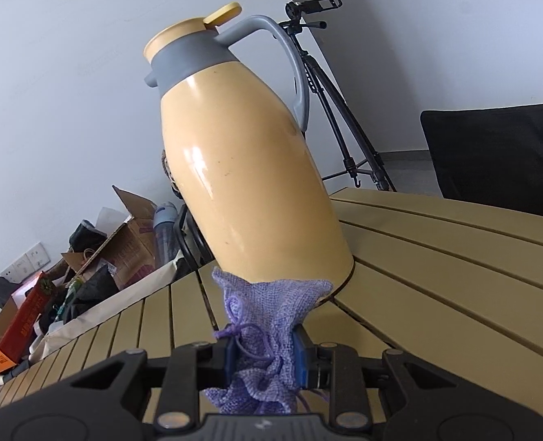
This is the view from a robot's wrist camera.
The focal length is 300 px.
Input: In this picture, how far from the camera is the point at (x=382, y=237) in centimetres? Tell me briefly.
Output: Maybe 36.3 centimeters.
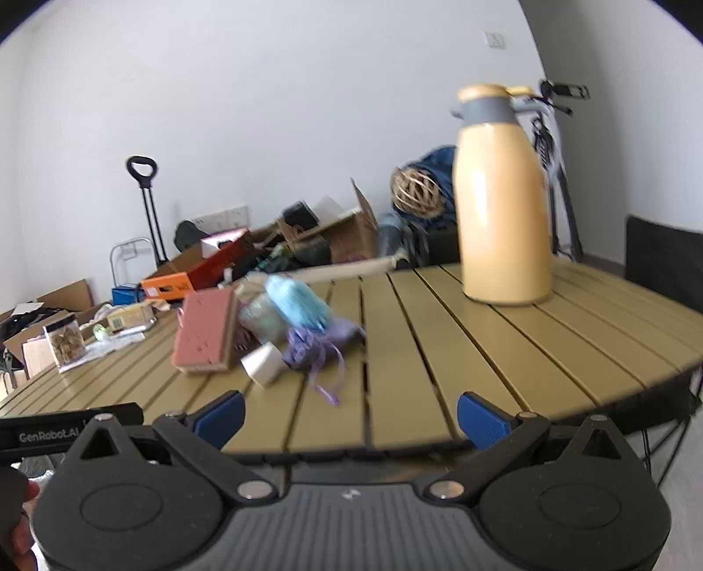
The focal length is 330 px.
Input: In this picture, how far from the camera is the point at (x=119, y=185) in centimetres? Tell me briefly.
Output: Maybe 115.5 centimeters.
